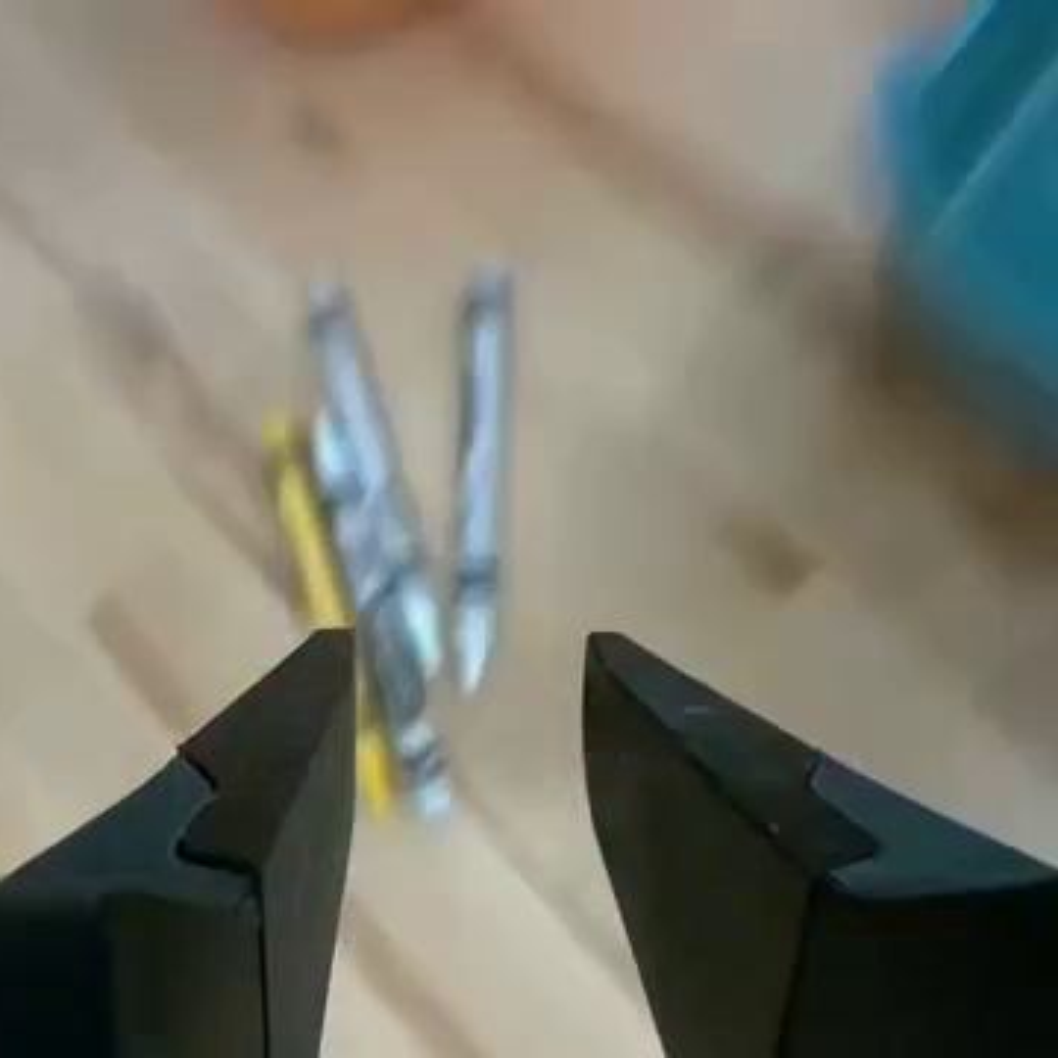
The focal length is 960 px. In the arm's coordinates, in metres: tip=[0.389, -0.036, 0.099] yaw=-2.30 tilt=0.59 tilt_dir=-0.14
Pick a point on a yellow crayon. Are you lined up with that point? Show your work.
Yellow crayon: at (301, 512)
Spot straight below the gripper: (614, 667)
Error right in the picture ≈ -0.067 m
Error up in the picture ≈ 0.035 m
Picture right, in the arm's axes = (cos(yaw), sin(yaw)) = (cos(-2.30), sin(-2.30)) = (-0.666, -0.746)
Picture up, in the arm's axes = (-sin(yaw), cos(yaw)) = (0.746, -0.666)
Move = error right · picture right + error up · picture up = -0.067 · (-0.666, -0.746) + 0.035 · (0.746, -0.666) = (0.071, 0.027) m
Target = tip + move = (0.389, -0.036) + (0.071, 0.027) = (0.460, -0.009) m
Length of the move = √(0.071² + 0.027²) = 0.076 m
Lined up (within 0.02 m)? 0.076 ≥ 0.02, so no
